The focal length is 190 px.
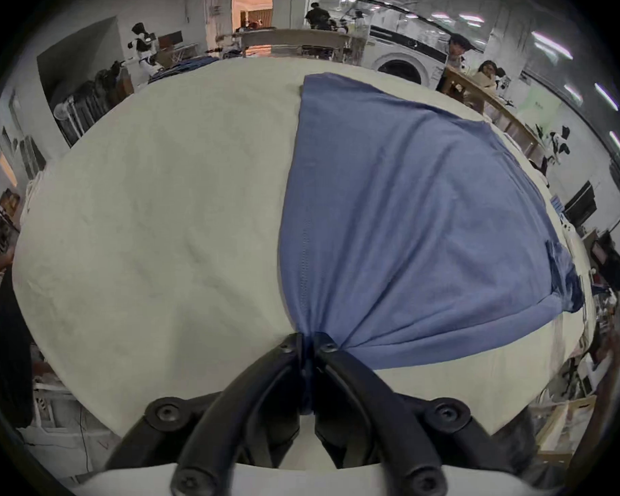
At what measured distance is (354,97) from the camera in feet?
0.779

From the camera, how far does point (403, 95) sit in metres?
0.373

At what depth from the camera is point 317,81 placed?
0.853 feet

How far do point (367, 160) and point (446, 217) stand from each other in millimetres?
115

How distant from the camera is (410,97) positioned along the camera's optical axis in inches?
14.87

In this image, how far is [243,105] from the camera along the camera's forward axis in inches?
9.00

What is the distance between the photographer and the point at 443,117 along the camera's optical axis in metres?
0.266

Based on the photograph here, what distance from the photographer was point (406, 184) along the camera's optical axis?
0.631 feet

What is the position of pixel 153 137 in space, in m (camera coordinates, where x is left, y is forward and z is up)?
(0.224, 0.186, 0.160)

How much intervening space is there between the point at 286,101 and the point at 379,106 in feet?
0.465

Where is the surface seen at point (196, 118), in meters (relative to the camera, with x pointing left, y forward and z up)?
(0.164, 0.208, 0.191)

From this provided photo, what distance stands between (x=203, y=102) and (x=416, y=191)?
0.362m

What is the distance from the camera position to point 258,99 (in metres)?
0.243

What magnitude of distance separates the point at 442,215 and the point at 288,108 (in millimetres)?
249

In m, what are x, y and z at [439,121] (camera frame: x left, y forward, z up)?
(-0.238, 0.252, 0.233)

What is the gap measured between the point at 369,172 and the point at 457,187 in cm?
13.9

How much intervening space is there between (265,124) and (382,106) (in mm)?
183

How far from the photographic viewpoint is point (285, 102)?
23.9cm
